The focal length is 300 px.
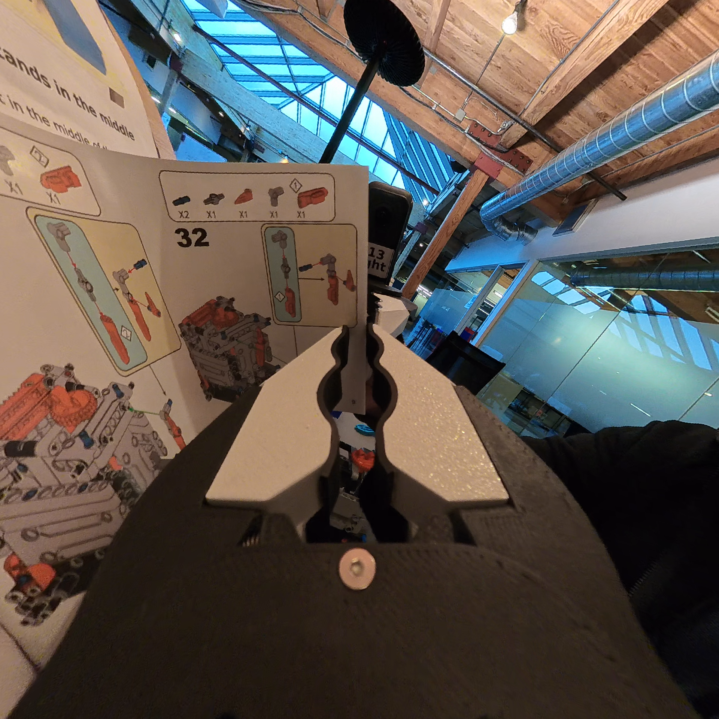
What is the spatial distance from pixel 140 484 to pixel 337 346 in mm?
73

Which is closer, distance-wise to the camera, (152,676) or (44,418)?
(152,676)

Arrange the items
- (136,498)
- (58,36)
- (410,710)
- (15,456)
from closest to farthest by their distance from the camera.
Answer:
(410,710)
(15,456)
(136,498)
(58,36)

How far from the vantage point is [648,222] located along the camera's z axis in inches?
101.83

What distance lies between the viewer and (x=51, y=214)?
0.083 meters

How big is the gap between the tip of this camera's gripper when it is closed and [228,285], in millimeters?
63

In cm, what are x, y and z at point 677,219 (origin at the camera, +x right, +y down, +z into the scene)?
(246.0, -108.3, 233.6)

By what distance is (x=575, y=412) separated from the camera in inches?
96.57

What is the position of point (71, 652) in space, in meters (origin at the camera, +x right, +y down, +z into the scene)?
(-0.042, 0.043, 0.044)

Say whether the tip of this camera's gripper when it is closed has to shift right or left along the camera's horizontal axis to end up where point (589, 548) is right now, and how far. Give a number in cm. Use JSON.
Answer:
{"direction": "right", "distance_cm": 4.2}

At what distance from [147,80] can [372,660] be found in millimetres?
7638

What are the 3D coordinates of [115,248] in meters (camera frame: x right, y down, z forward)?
(-0.084, -0.038, 0.104)

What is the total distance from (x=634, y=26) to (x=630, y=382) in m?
2.280

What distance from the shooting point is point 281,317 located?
13.7cm

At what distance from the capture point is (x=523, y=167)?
3777mm

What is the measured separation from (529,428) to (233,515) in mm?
4422

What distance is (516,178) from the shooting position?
3.843 meters

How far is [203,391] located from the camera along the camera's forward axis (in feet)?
0.437

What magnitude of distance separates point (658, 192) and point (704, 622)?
374.9 cm

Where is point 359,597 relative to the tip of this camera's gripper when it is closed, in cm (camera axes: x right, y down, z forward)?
(0.0, 5.2, -10.6)

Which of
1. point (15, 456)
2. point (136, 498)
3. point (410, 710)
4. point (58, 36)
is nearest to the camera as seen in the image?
point (410, 710)

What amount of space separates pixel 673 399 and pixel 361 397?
256.8 cm

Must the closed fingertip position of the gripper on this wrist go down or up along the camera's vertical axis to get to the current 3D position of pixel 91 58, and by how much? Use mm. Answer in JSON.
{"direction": "up", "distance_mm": 105}

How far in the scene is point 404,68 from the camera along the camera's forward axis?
1.372 meters

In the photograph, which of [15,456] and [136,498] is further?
[136,498]

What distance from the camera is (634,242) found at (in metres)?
2.621
